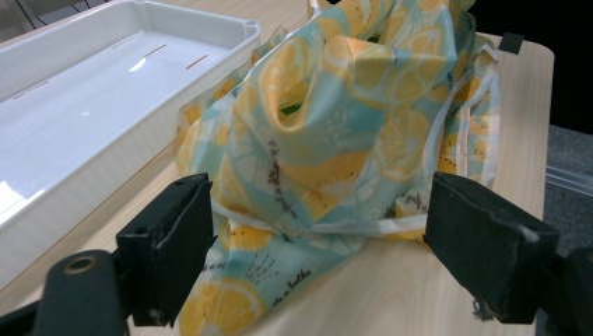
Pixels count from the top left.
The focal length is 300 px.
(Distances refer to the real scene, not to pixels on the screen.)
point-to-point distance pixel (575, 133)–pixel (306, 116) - 164.1 centimeters
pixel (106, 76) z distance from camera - 31.7 centimeters
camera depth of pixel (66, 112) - 27.4 centimeters
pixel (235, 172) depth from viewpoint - 14.7 centimeters
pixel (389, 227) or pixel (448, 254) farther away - pixel (389, 227)
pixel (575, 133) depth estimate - 125.1 centimeters
